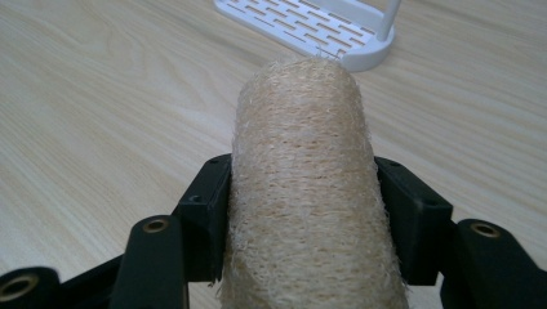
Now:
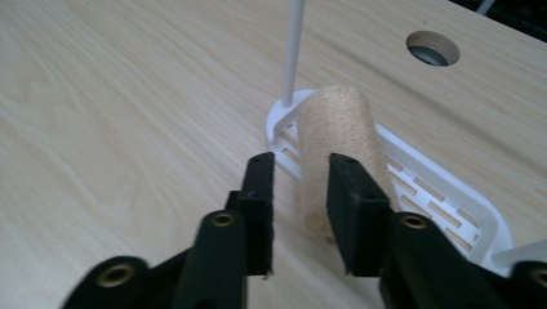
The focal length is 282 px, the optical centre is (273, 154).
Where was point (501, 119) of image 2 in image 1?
out of view
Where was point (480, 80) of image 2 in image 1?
out of view
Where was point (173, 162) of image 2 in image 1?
[139, 19]
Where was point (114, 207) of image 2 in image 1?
[93, 46]
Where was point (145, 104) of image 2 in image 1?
out of view
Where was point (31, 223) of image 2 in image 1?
[28, 58]
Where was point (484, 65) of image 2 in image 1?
out of view
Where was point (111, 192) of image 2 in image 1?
[90, 38]
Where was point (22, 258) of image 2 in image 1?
[23, 76]
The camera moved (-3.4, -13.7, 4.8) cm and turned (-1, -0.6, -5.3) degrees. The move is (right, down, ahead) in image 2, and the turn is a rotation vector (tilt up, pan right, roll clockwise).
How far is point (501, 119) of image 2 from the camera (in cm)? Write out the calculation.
Same point in image 1: out of view, so can't triangulate
Estimated depth ≈ 22.2 cm
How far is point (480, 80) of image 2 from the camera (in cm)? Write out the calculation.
Same point in image 1: out of view, so can't triangulate
Estimated depth ≈ 24.3 cm
